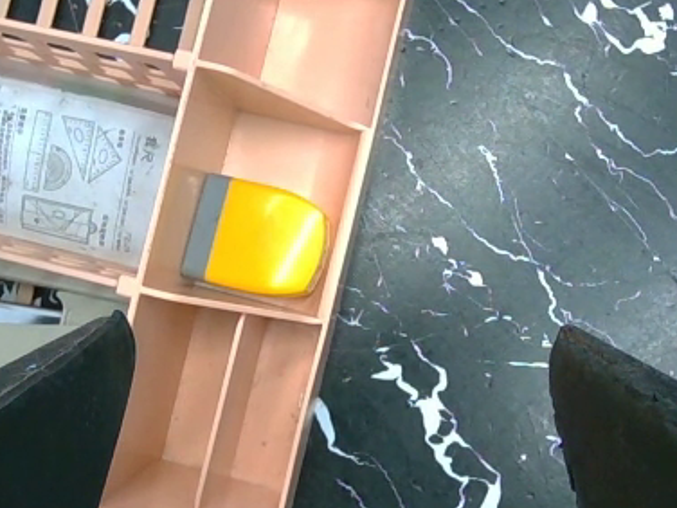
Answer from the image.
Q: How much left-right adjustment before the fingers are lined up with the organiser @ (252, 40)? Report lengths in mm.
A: Left: 39 millimetres
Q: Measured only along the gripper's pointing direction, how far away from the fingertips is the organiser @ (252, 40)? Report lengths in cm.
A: Approximately 18.1 centimetres
